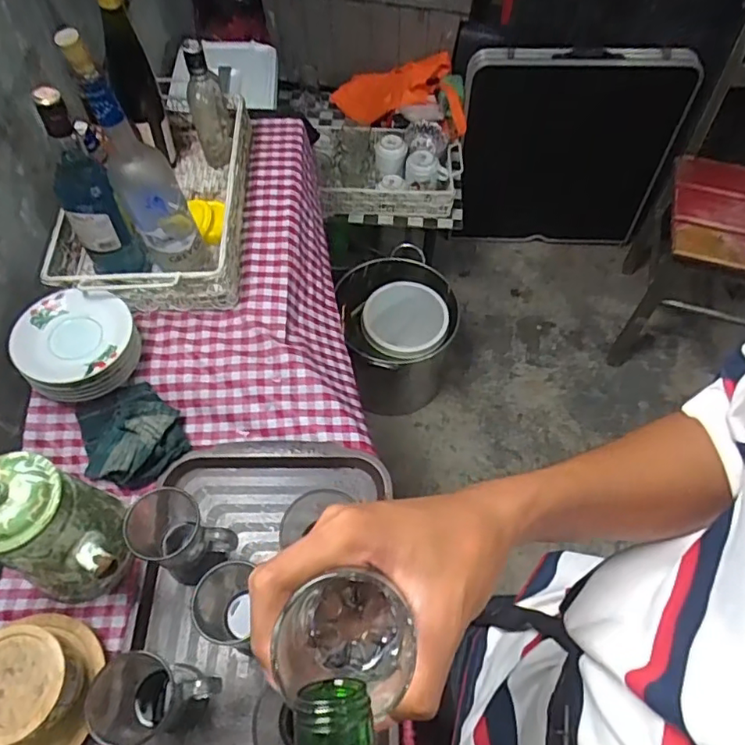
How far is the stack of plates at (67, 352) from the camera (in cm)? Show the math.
Opposite edges: (8, 345), (141, 345)
Real size: about 18.3 cm
Size in pixels = 141 - 8 = 133 px
Focal length: about 560 px
Depth = focal length * real size / size in pixels = 560 * 18.3 / 133 = 77.1 cm
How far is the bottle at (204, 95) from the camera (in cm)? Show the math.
Opposite edges: (189, 38), (222, 167)
Real size: about 22.6 cm
Size in pixels = sqrt((222 - 189)^2 + (167 - 38)^2) = 133 px
Depth = focal length * real size / size in pixels = 560 * 22.6 / 133 = 95.2 cm
